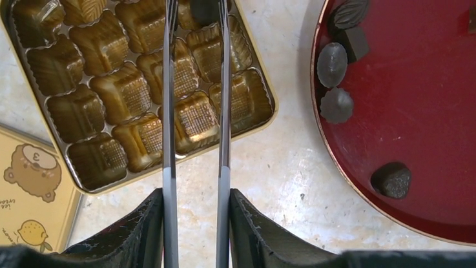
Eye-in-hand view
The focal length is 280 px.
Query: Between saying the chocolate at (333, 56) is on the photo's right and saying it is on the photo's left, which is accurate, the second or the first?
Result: The first.
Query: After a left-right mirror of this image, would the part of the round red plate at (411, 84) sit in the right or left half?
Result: Left.
